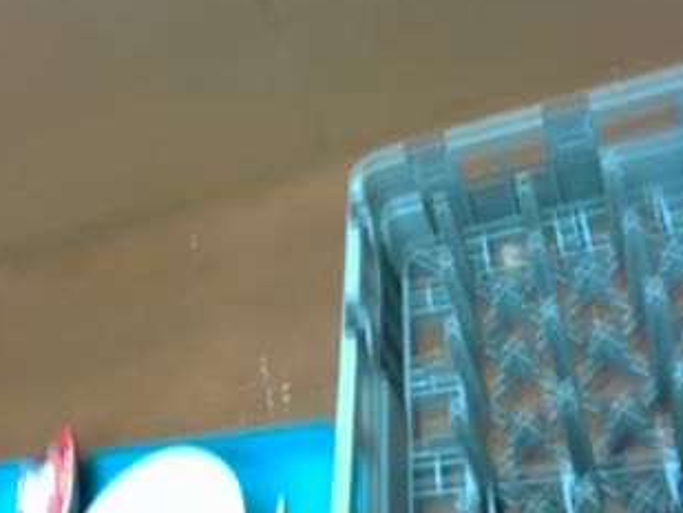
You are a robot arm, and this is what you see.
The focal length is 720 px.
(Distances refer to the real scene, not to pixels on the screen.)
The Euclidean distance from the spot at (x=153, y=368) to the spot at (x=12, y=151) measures 30.1 cm.
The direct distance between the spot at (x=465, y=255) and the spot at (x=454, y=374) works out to 9.2 cm.
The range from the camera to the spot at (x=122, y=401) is 58.6 cm.
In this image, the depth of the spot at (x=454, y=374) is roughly 47.5 cm.
